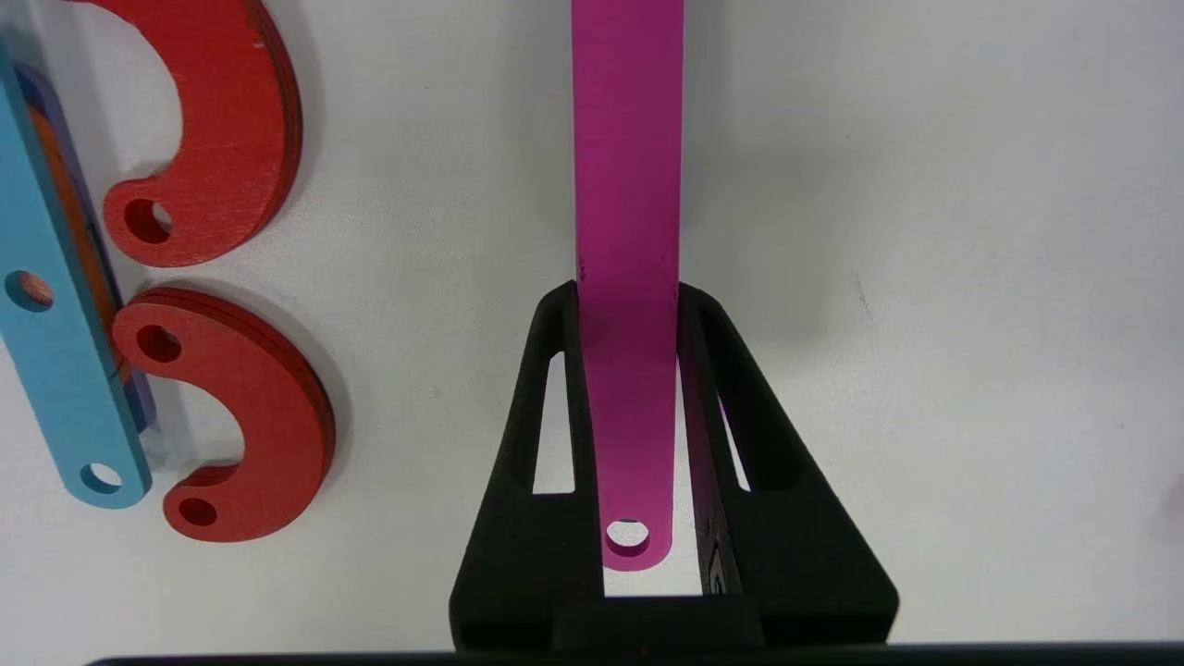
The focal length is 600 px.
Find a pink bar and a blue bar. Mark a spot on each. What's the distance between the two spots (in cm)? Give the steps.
Pink bar: at (628, 166), depth ≈ 10.5 cm
Blue bar: at (55, 351), depth ≈ 13.3 cm
Gap in the image plane ≈ 13.2 cm
Depth gap = 13.3 - 10.5 = 2.8 cm
Straight-line distance = √(gap in the image plane² + depth gap²) = √(13.2² + 2.8²) = 13.5 cm
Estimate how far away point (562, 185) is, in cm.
12.8
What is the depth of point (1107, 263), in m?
0.134
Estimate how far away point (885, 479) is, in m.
0.159
